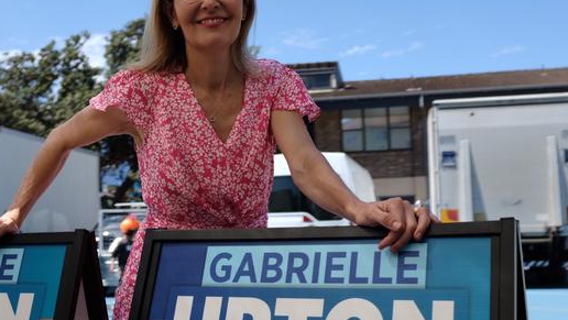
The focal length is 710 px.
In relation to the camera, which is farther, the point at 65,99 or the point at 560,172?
the point at 65,99

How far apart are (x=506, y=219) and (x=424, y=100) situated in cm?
2510

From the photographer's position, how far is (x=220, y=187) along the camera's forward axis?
1.86 m

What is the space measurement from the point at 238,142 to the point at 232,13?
344mm

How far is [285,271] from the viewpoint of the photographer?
1.59 metres

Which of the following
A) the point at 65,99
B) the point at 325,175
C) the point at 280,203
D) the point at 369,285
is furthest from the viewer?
the point at 65,99

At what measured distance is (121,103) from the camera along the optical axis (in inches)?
74.3

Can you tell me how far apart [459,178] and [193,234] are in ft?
39.2

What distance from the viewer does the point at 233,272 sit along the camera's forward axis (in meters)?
1.62

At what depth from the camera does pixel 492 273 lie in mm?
1423

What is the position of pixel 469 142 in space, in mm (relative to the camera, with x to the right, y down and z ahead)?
(3427, -326, 13187)

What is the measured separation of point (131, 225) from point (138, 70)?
9.17 metres

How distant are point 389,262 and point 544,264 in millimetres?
12628

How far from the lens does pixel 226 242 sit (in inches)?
65.8

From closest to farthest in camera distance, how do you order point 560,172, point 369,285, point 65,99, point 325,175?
point 369,285, point 325,175, point 560,172, point 65,99

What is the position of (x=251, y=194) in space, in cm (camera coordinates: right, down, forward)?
(-9, 9, 190)

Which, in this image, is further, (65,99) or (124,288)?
(65,99)

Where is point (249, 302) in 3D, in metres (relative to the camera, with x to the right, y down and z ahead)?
(-0.08, 0.32, 1.57)

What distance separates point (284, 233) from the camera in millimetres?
1633

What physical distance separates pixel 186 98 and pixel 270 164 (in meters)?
0.29

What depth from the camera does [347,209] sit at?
1714 mm

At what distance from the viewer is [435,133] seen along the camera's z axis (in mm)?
13482

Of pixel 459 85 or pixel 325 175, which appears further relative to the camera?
pixel 459 85
